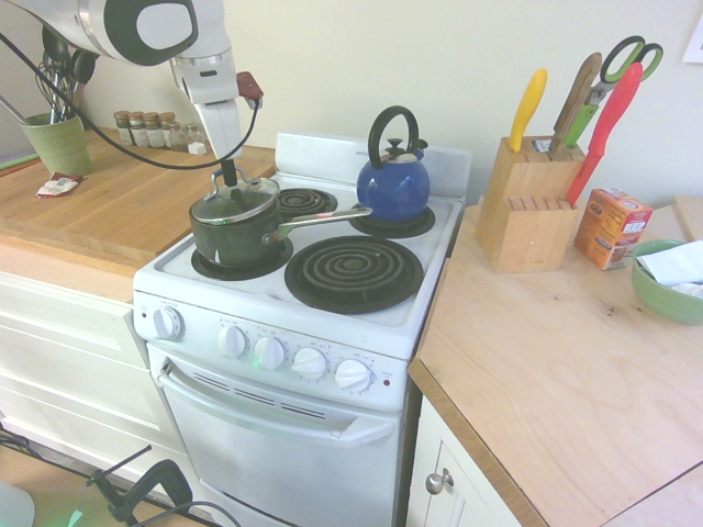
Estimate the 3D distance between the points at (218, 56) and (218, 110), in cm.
7.3
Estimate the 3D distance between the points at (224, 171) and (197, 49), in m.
0.197
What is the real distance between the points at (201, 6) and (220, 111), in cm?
12.1
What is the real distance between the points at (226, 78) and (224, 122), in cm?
5.5
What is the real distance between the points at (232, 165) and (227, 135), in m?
0.124
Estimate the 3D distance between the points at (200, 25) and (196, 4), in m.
0.023
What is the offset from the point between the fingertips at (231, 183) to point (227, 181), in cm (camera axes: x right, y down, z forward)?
-0.1, -0.1, -1.5
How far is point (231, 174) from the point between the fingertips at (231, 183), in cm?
2.8
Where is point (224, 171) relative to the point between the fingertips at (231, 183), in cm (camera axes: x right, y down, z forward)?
-0.2, -1.4, -3.3
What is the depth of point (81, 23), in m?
0.474
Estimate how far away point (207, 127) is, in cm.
56.2
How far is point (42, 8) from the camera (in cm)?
48.9
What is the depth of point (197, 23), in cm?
51.5
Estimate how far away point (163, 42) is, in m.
0.487
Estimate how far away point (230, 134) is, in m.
0.577
